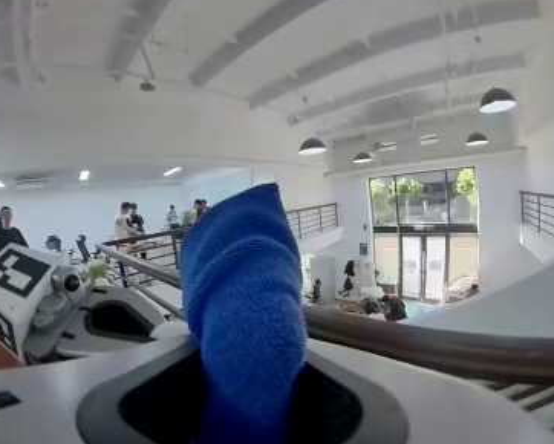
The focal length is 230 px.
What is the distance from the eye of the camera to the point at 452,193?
6.123 m

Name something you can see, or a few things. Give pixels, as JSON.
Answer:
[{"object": "cloth", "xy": [242, 354]}]

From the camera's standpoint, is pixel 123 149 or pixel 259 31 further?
pixel 123 149

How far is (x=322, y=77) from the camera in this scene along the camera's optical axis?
3825 millimetres

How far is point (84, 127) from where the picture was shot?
2664 mm

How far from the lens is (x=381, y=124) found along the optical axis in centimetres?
579.4

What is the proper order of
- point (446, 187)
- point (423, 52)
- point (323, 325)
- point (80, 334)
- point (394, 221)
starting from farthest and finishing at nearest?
point (394, 221) → point (446, 187) → point (423, 52) → point (323, 325) → point (80, 334)

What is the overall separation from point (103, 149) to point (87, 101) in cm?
79.7

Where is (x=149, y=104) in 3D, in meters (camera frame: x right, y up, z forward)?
(-2.162, 2.050, 3.380)

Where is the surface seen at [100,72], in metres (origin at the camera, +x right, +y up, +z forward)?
(-2.579, 2.276, 2.514)

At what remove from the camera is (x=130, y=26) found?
1.962m

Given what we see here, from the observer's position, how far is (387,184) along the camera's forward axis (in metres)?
7.296

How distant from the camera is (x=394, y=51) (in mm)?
3194

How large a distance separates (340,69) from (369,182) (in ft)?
15.214

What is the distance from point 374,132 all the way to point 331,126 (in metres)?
1.401

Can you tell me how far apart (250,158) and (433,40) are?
418.9cm

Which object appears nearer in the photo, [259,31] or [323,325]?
[323,325]

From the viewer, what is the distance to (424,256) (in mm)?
6835
